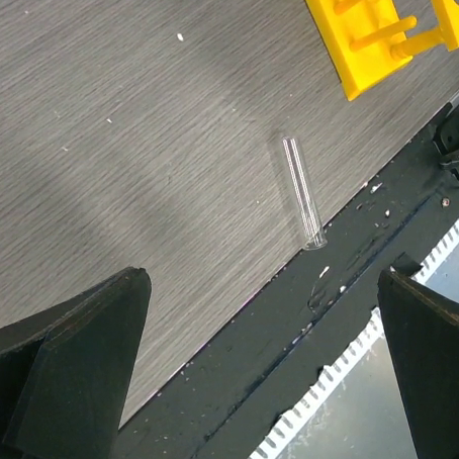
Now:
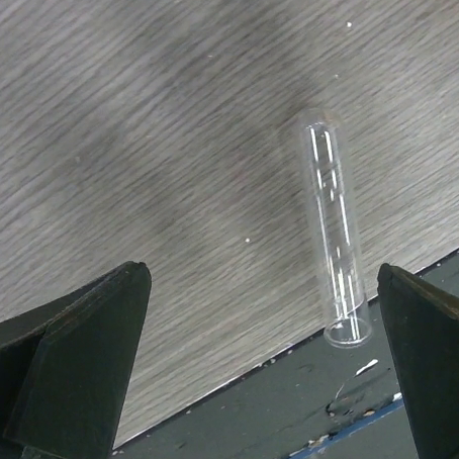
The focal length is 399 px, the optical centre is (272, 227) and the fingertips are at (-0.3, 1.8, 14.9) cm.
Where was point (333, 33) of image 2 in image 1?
[284, 98]
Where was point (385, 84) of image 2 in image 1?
[309, 120]
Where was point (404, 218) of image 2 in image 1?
[327, 183]
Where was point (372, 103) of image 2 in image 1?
[304, 129]
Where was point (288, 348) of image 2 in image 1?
[284, 265]
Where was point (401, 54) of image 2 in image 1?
[313, 106]
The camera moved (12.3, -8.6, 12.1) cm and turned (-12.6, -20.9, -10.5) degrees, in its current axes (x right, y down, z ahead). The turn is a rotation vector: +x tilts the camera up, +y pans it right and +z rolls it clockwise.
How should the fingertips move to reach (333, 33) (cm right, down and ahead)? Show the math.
Match in image 1: (284, 98)
Lens distortion: small
Corrected for the turn = (284, 98) rotated by (12.6, 20.9, 10.5) degrees = (487, -8)
Shift in x = 487 - 333 = 154 px
Pixels from centre = 487 - 272 = 215 px
Depth = (focal length * move right - pixels from centre * move ahead) / shift = (399 * 12.3 - 215 * 12.1) / 154 = (4907.7 - 2601.5) / 154 = 2306.2 / 154 = 15.0 cm
Right of the camera = (x - centre x) * depth / focal length = (333 - 272) * 15.0 / 399 = 2.3 cm
Down from the camera = (y - centre y) * depth / focal length = (33 - 227) * 15.0 / 399 = -7.3 cm
From the fingertips = (right, down, depth) - fingertips = (2.3, -7.3, 15.0) - (-0.3, 1.8, 14.9) = (2.6, -9.1, 0.1) cm
Would closing now pinch that exact spot? no
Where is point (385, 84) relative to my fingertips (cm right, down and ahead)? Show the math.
Match in image 1: (309, 120)
Lens distortion: small
Corrected for the turn = (309, 120) rotated by (12.6, 20.9, 10.5) degrees = (514, 23)
Shift in x = 514 - 385 = 129 px
Pixels from centre = 514 - 272 = 242 px
Depth = (focal length * move right - pixels from centre * move ahead) / shift = (399 * 12.3 - 242 * 12.1) / 129 = (4907.7 - 2928.2) / 129 = 1979.5 / 129 = 15.3 cm
Right of the camera = (x - centre x) * depth / focal length = (385 - 272) * 15.3 / 399 = 4.3 cm
Down from the camera = (y - centre y) * depth / focal length = (84 - 227) * 15.3 / 399 = -5.5 cm
From the fingertips = (right, down, depth) - fingertips = (4.3, -5.5, 15.3) - (-0.3, 1.8, 14.9) = (4.6, -7.3, 0.4) cm
Would closing now pinch that exact spot? no
